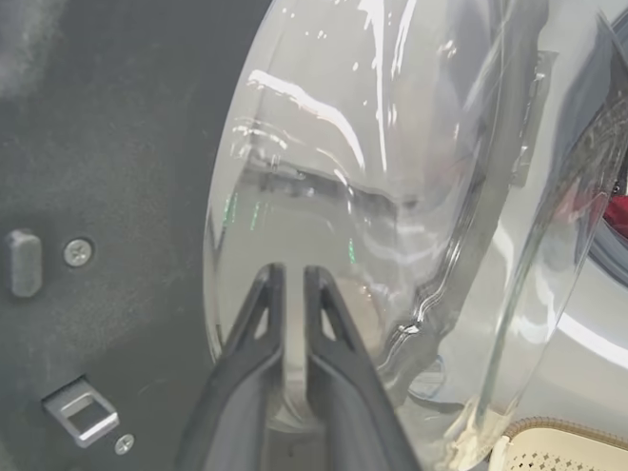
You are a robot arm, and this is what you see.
For this photo, is pixel 78,439 or pixel 597,339 closer to the camera? Answer: pixel 78,439
Estimate depth: pixel 417,91. (Unit: mm) No need to be exact. Answer: around 134 millimetres
In this image, is pixel 134,206 over 200 millimetres away from the camera? Answer: no
So how far away from us is pixel 127,203 in this picture in mm? No need to be exact. Answer: around 108 millimetres
Depth of pixel 219,97 from the viewer in mm? No need to be exact. Answer: around 117 millimetres
